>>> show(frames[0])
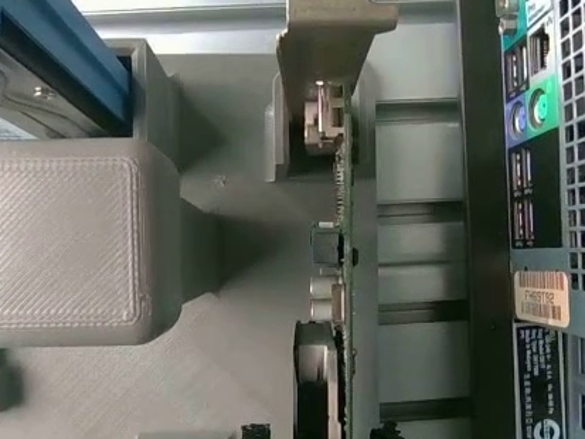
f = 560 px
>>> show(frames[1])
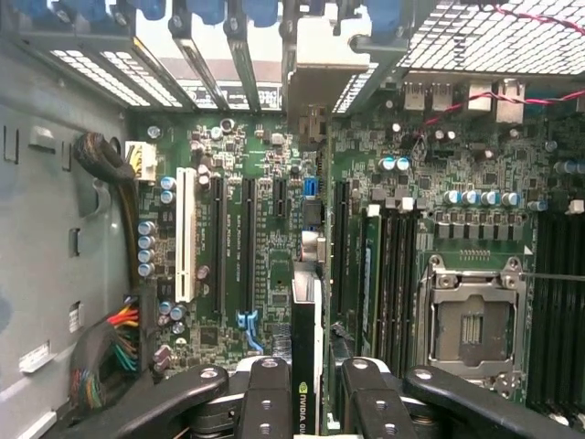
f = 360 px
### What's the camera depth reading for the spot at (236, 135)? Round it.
9 inches.

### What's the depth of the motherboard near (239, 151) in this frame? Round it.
9 inches.

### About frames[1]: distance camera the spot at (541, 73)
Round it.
8 inches.

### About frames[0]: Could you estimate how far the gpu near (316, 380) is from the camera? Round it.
5 inches.

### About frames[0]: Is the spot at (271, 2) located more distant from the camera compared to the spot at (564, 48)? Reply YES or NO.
YES.

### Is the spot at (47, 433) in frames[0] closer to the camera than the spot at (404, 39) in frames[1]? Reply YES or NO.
NO.

